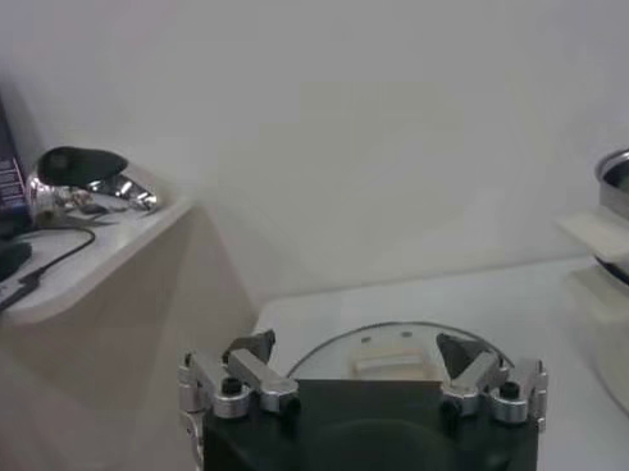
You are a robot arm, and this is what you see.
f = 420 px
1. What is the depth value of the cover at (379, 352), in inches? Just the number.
18.3
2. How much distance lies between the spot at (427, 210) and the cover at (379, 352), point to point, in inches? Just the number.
10.9
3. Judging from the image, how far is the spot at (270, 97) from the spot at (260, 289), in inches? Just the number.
12.6
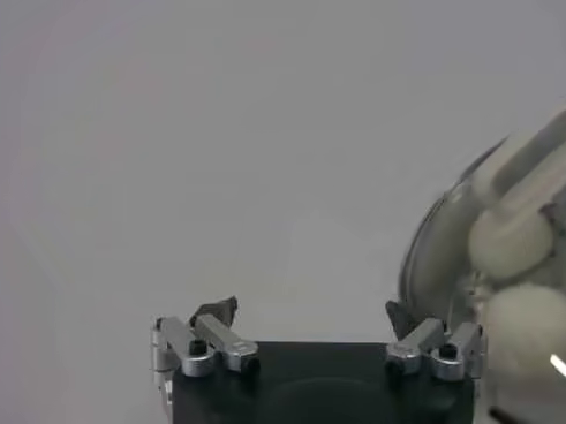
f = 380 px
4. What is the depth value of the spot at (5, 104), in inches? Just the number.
20.3
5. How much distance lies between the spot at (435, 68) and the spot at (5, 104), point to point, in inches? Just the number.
23.3
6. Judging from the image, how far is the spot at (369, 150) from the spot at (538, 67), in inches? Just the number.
11.0
